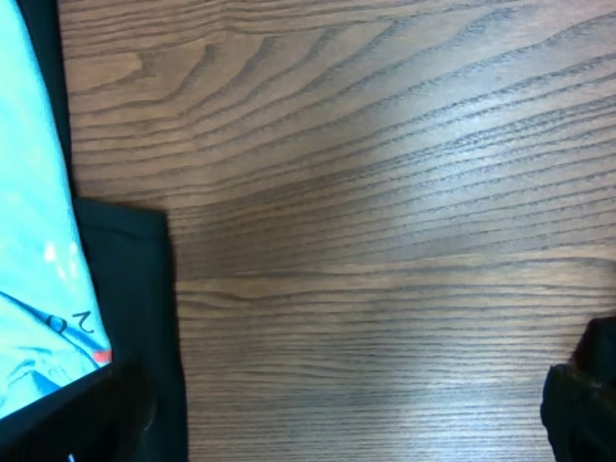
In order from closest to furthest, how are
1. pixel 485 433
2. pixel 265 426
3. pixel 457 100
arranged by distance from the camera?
pixel 457 100 < pixel 485 433 < pixel 265 426

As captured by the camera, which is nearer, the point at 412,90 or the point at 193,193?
the point at 412,90

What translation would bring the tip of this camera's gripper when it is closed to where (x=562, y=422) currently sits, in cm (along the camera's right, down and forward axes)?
(4.6, 0.7, -1.2)

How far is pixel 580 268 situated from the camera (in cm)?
20.0

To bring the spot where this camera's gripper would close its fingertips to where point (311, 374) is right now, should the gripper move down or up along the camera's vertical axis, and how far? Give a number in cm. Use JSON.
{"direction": "down", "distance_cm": 4.6}

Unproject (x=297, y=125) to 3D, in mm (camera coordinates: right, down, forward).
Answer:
(-5, -54, 215)

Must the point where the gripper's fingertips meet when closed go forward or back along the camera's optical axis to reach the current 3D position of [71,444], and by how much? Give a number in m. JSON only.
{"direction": "back", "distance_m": 0.022}

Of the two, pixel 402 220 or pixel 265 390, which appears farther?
pixel 265 390

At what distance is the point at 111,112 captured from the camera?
23.1 cm

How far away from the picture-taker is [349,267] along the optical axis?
0.221 m

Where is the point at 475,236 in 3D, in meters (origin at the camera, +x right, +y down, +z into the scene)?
(0.086, 0.003, 0.207)

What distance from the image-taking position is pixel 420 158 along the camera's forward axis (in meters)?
0.207

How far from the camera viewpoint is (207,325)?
0.787ft

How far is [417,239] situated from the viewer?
213 millimetres

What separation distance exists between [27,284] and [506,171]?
256 millimetres

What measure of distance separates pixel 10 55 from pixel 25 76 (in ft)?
0.039

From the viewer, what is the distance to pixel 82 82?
23.1cm

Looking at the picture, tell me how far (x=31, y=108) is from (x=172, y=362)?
15.3cm

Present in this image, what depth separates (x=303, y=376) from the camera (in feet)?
0.772

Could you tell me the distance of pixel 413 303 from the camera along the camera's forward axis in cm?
21.8

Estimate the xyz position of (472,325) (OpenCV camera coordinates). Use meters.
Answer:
(0.088, 0.050, 0.214)

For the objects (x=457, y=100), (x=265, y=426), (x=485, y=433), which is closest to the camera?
(x=457, y=100)

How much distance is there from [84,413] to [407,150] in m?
0.174

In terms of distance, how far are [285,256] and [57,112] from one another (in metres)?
0.141

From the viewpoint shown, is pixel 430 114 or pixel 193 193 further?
pixel 193 193

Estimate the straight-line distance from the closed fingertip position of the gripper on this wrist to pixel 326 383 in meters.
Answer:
0.148

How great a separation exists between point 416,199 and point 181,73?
0.137 m
